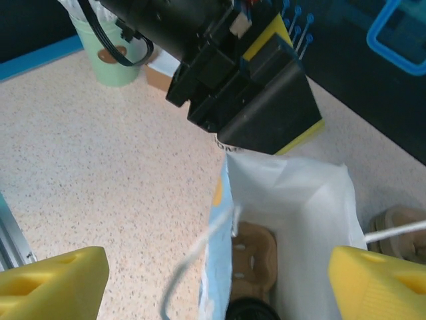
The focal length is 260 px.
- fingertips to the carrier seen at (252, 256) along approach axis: 25.6 cm
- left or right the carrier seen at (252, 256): right
